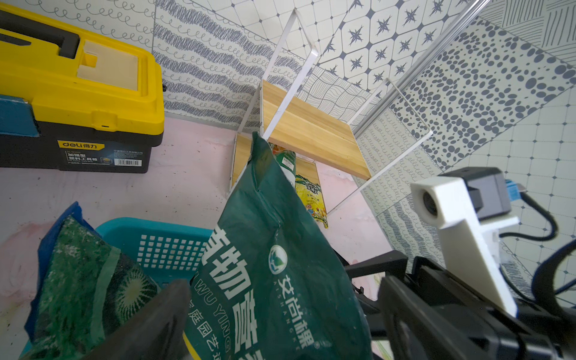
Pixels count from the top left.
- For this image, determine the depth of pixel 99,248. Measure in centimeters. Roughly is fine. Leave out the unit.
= 17
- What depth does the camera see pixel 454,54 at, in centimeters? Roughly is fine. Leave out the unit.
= 67
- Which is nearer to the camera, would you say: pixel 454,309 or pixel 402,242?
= pixel 454,309
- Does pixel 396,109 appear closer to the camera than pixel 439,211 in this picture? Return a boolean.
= false
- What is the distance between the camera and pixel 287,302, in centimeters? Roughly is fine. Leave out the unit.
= 13
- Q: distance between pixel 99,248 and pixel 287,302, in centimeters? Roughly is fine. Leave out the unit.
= 17
